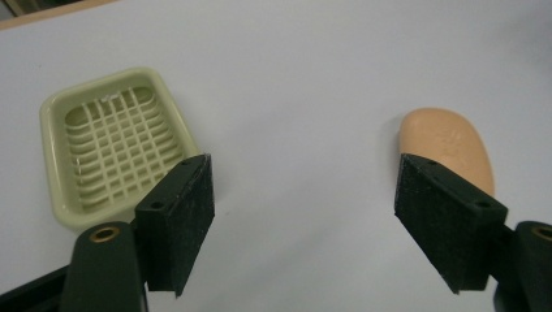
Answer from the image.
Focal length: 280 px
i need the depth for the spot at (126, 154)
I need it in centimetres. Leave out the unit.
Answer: 19.2
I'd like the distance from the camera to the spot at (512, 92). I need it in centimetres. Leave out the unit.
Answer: 25.5
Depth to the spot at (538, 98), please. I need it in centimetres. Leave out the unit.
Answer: 25.1
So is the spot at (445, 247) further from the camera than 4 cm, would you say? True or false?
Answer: True.
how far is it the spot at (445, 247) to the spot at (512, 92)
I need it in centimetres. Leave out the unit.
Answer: 25.8
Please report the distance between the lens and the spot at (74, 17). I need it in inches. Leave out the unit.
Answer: 12.9
